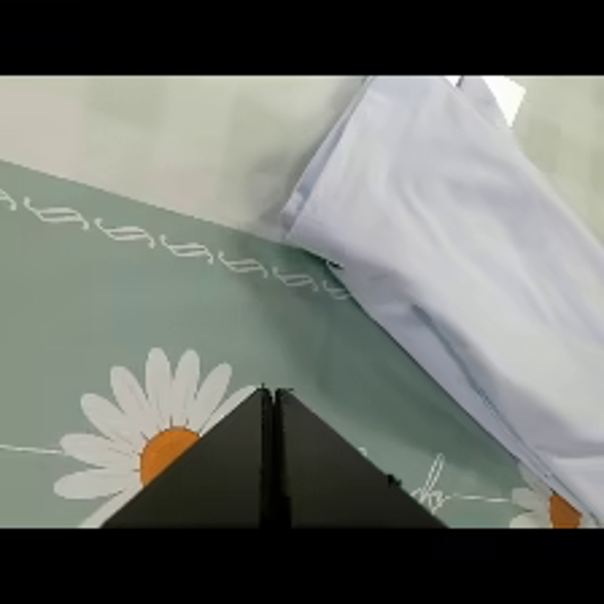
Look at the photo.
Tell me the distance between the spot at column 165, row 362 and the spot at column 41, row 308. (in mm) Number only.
66
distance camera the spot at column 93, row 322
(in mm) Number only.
315
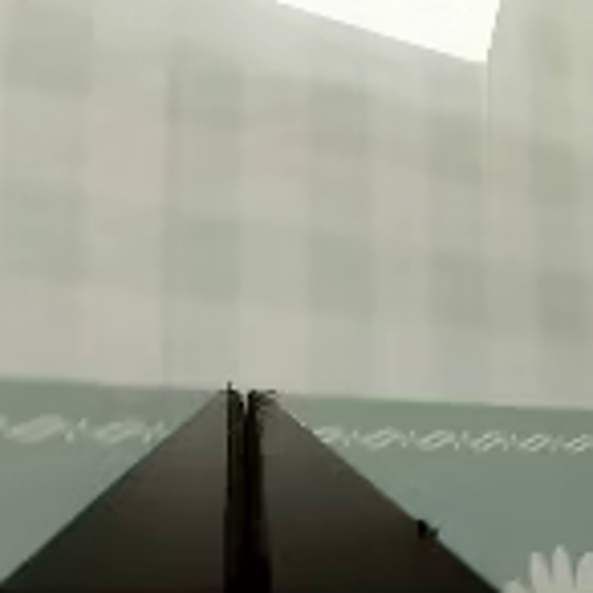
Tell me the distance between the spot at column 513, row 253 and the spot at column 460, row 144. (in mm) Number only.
67
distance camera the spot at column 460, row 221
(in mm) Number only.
524
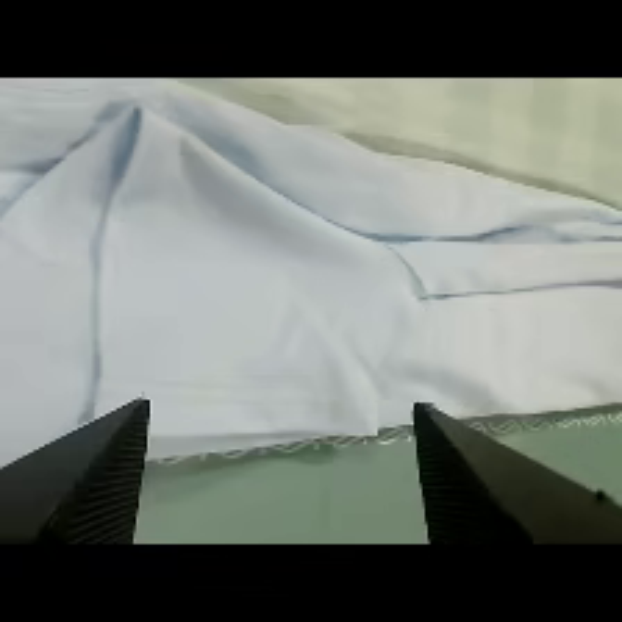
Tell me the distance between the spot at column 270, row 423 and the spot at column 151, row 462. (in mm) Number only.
67
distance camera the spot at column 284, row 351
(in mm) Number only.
353
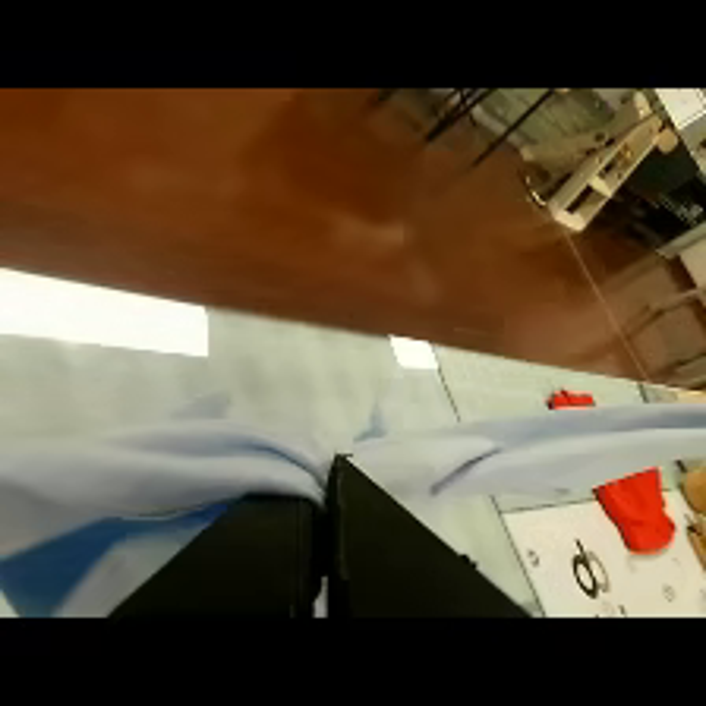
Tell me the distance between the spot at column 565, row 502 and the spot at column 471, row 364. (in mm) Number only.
264
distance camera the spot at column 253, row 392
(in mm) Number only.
761
